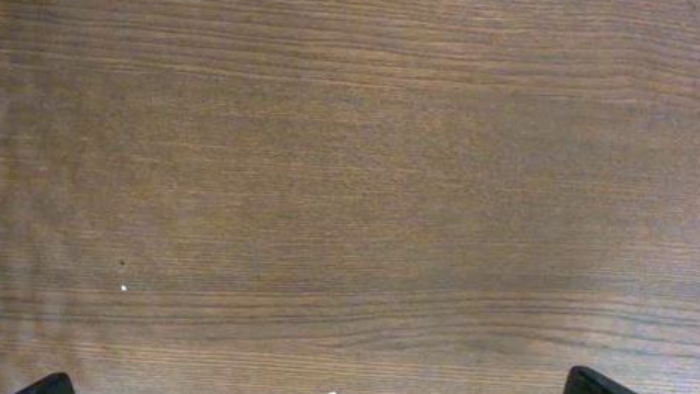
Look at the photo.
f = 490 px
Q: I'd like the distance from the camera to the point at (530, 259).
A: The camera sees the point at (530, 259) at a depth of 0.326 m.
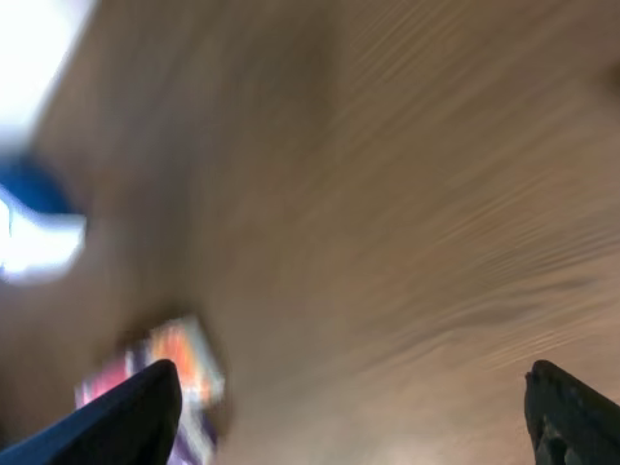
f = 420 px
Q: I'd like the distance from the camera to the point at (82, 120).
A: The camera sees the point at (82, 120) at a depth of 0.472 m.
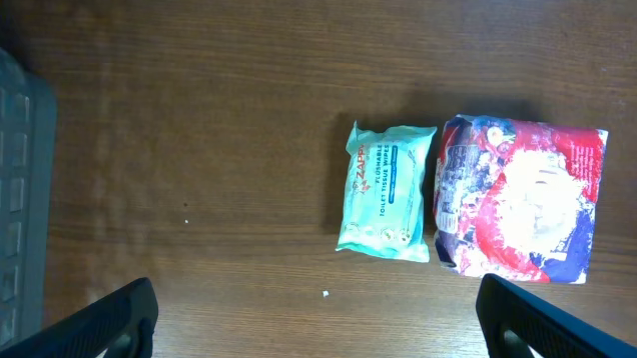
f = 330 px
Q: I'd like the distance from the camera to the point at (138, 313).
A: The camera sees the point at (138, 313) at a depth of 0.086 m.
